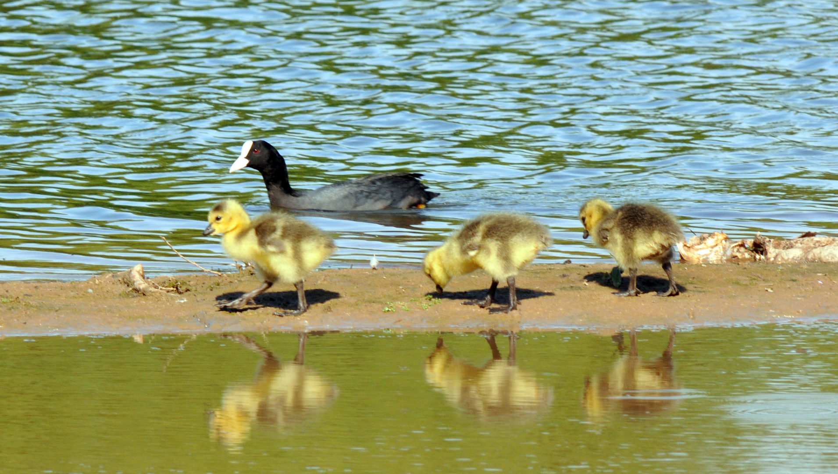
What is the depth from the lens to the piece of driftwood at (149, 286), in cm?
1623.4
